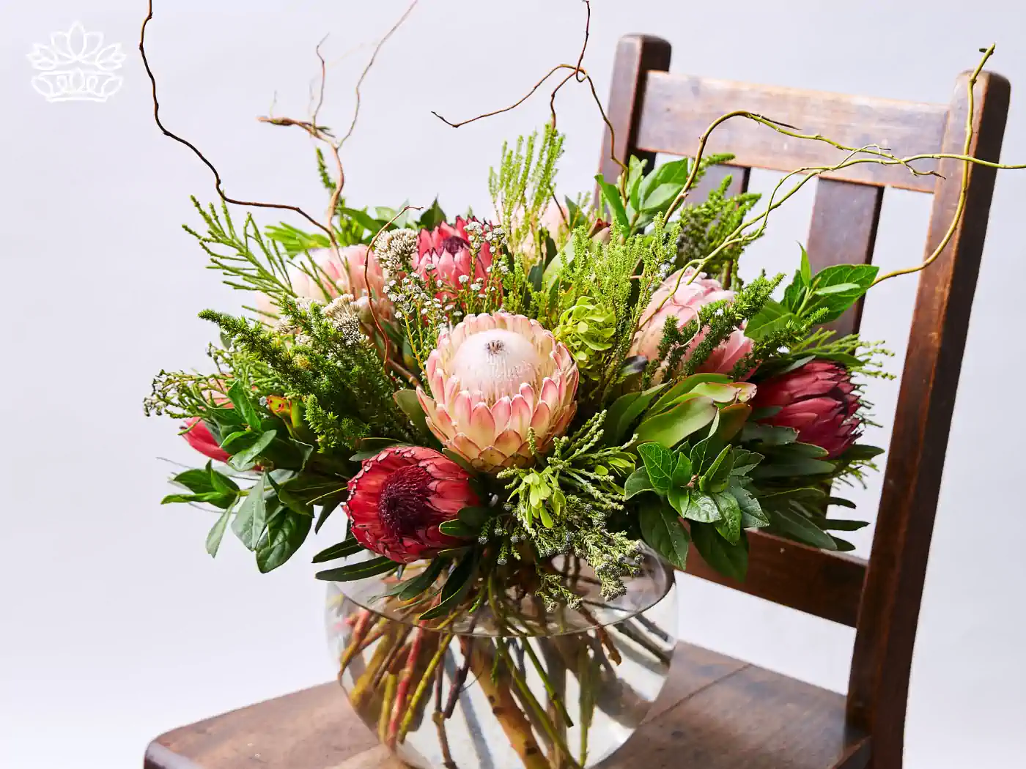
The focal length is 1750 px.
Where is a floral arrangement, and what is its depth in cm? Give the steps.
Position in the image: (521, 382)
Endpoints: (146, 403), (875, 372)
Apparent span = √((875 - 146)² + (403 - 372)²) = 730 px
Actual span ≈ 48.9 cm
Depth = focal length · actual span / apparent span = 1750 · 48.9 / 730 = 117.2 cm
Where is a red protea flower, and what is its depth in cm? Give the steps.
Position in the image: (407, 502)
Endpoints: (352, 529), (467, 473)
Apparent span = √((467 - 352)² + (529 - 473)²) = 128 px
Actual span ≈ 8.2 cm
Depth = focal length · actual span / apparent span = 1750 · 8.2 / 128 = 112.1 cm
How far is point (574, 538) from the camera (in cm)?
112.0
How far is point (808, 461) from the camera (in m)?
1.18
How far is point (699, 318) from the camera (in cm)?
116.2
